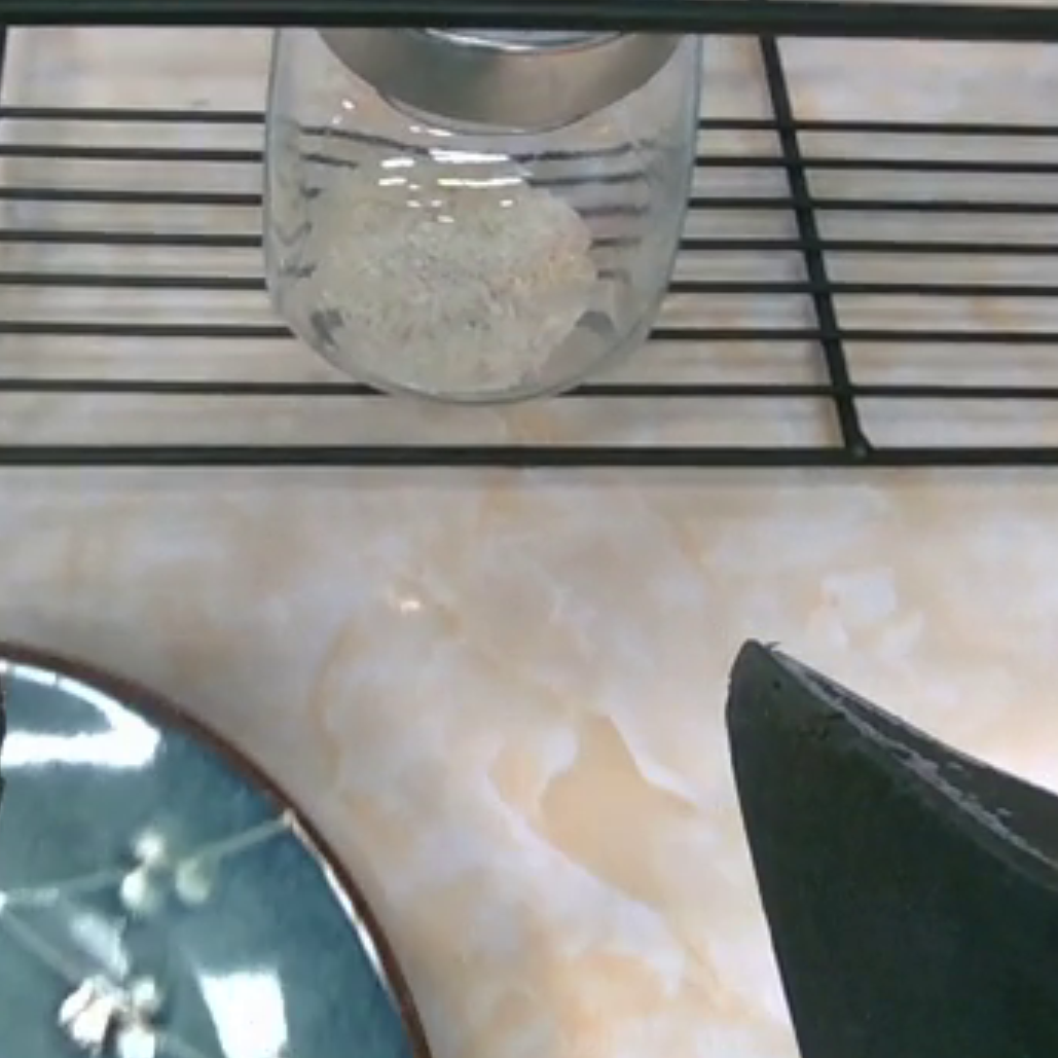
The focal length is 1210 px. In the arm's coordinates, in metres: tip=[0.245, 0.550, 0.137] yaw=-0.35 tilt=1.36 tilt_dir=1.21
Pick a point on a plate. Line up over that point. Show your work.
Plate: pixel (186, 1053)
Where the gripper would land: (346, 872)
Offset right in the picture ~ -0.029 m
Offset up in the picture ~ -0.035 m
Picture right, in the arm's axes = (cos(yaw), sin(yaw)) = (cos(-0.35), sin(-0.35)) = (0.939, -0.343)
Picture up, in the arm's axes = (-sin(yaw), cos(yaw)) = (0.343, 0.939)
Move = offset right * picture right + offset up * picture up = -0.029 * (0.939, -0.343) + (-0.035) * (0.343, 0.939) = (-0.039, -0.023) m
New position = tip + move = (0.245, 0.550) + (-0.039, -0.023) = (0.206, 0.527) m
Length of the move = sqrt((-0.039)**2 + (-0.023)**2) = 0.045 m
Lined up already (within 0.02 m)? 0.045 >= 0.02, so no
